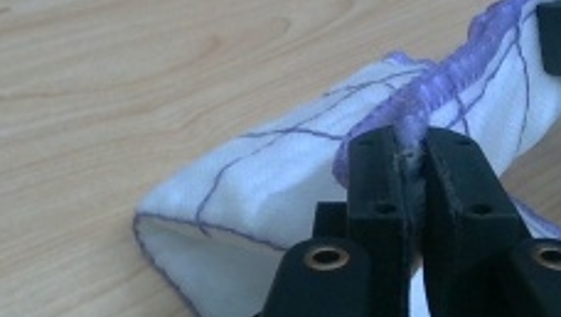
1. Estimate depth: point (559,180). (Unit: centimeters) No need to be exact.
~23 cm
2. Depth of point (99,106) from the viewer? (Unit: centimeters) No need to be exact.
~23 cm
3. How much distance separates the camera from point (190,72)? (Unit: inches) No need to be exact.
~10 in
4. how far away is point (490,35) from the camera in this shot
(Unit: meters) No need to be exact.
~0.14 m
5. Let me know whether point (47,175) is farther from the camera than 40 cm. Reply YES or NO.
NO
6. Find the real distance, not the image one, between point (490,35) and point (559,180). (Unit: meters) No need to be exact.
~0.13 m
